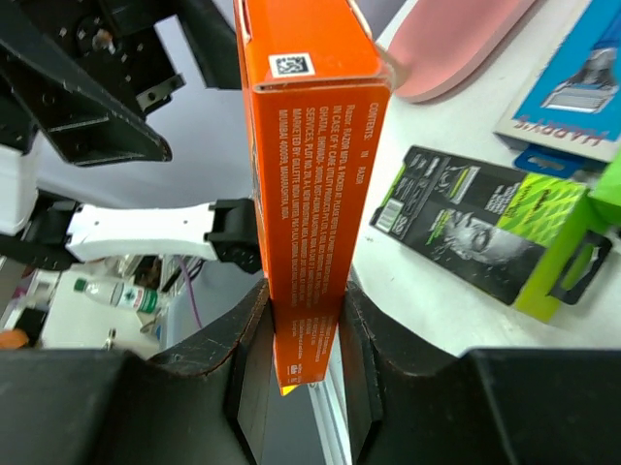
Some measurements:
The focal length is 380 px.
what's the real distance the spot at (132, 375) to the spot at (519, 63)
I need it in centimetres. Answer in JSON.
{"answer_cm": 47.0}
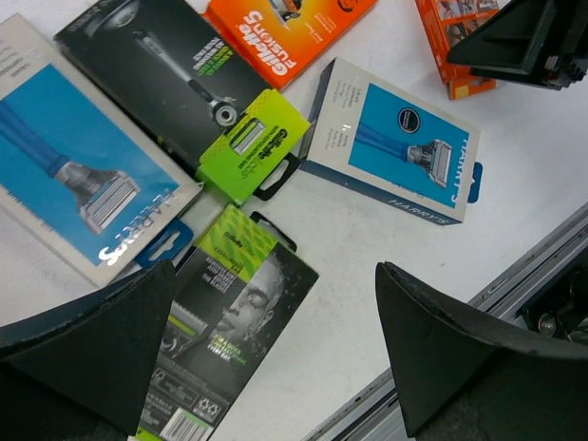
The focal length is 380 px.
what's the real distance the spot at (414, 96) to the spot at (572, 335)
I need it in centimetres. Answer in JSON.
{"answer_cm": 36.6}
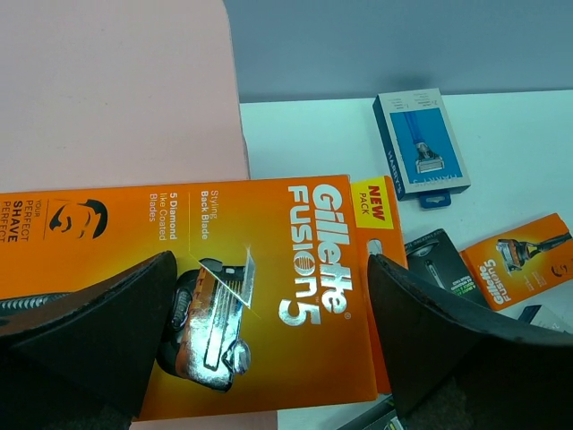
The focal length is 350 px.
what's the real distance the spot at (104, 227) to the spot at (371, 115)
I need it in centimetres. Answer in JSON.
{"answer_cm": 56.7}
